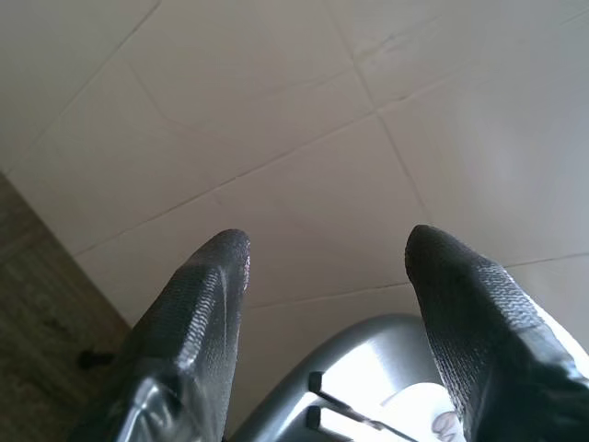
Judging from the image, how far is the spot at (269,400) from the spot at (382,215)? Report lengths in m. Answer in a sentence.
In the real scene, the spot at (269,400) and the spot at (382,215) are separated by 0.254 m, point to point.
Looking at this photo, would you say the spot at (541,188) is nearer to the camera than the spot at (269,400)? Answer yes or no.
No
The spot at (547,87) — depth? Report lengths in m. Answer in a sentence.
The distance from the camera to the spot at (547,87) is 0.283 m.
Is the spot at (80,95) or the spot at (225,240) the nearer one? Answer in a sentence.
Of the spot at (225,240) and the spot at (80,95), the one nearer the lens is the spot at (225,240).
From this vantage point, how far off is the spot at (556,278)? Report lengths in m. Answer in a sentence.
The spot at (556,278) appears at a camera distance of 0.363 m.
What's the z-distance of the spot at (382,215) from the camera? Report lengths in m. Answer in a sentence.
Looking through the camera, the spot at (382,215) is about 0.409 m away.
